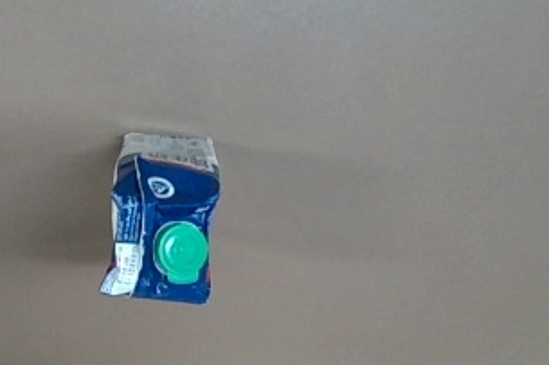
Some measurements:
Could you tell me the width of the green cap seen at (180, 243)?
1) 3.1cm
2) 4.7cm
1
